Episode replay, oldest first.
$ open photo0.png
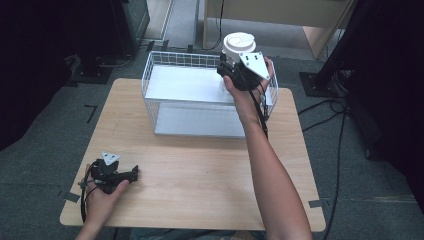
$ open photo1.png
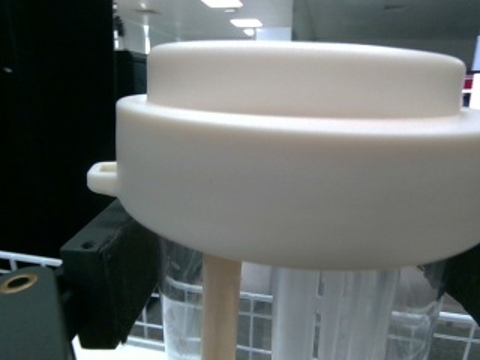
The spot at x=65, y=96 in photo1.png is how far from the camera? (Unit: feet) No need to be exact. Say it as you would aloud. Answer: Four feet.
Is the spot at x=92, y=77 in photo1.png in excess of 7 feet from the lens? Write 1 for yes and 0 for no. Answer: 0
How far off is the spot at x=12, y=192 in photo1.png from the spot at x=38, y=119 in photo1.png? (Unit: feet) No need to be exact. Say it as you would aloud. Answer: One foot.
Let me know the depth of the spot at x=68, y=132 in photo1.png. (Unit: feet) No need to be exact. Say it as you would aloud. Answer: Four feet.
